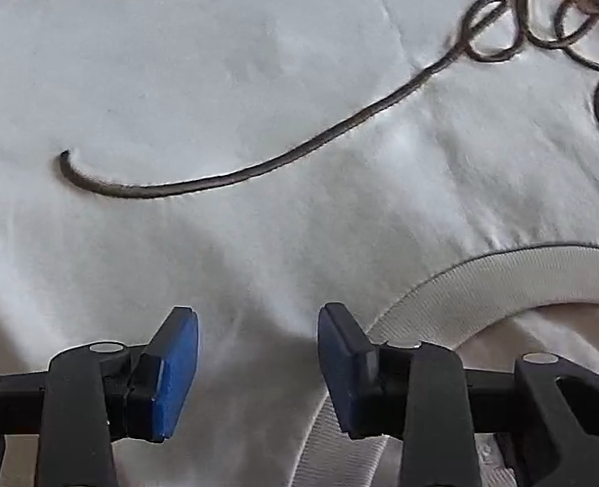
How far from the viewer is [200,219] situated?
0.574 feet

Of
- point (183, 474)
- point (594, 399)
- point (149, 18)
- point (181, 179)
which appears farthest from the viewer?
point (149, 18)

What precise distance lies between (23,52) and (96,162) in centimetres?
6.5

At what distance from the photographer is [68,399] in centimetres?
8.4

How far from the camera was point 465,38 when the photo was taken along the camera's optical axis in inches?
8.47

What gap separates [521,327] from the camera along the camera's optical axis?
0.532 ft

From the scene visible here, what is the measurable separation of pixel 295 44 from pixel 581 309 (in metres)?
0.130

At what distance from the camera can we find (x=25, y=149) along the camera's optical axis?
0.187 metres

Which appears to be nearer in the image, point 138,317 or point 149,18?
point 138,317

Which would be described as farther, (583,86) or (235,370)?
(583,86)

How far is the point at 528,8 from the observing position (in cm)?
22.5

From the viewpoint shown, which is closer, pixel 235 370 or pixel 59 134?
pixel 235 370

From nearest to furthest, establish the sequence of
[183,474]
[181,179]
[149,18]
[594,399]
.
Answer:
[594,399] → [183,474] → [181,179] → [149,18]

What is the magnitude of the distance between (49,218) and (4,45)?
85mm

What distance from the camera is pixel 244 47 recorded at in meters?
0.212

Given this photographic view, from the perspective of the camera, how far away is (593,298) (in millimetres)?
164

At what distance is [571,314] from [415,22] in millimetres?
121

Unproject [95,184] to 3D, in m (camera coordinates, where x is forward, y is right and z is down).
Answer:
(0.180, -0.061, -0.017)

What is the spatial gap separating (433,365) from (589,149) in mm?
128

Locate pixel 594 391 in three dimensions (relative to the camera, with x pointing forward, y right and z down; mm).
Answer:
(87, 45, 23)

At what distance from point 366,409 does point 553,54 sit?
16.8cm

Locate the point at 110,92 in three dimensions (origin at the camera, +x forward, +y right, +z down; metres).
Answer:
(0.199, -0.063, -0.050)

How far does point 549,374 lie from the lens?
9.1 centimetres
